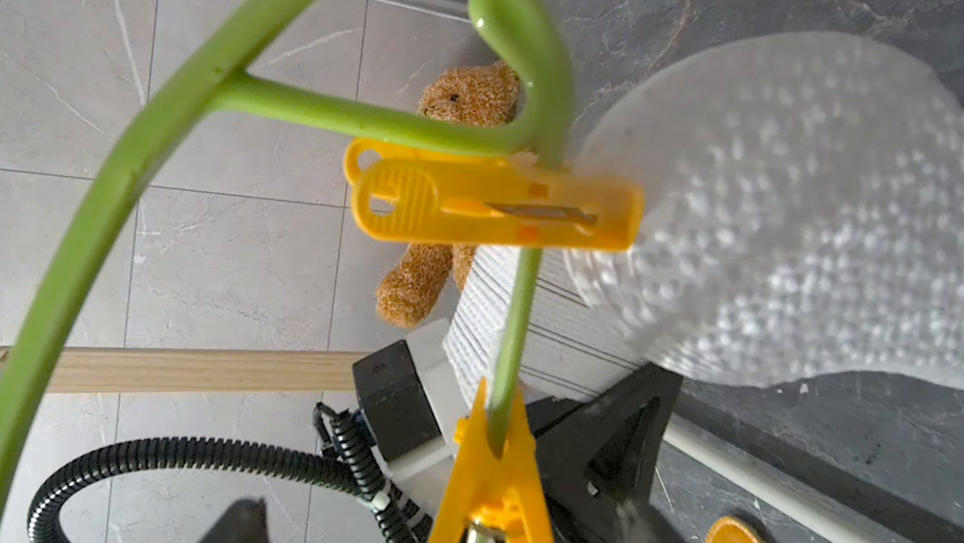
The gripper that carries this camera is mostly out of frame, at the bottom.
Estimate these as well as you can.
1. How far in the gripper's pointing direction does the yellow clip @ (493, 493) lie beyond the fingertips? No need to be exact.
26 millimeters
2. left/right distance from the fingertips to the yellow clip @ (493, 493)
No need to be exact.
right: 9 millimeters
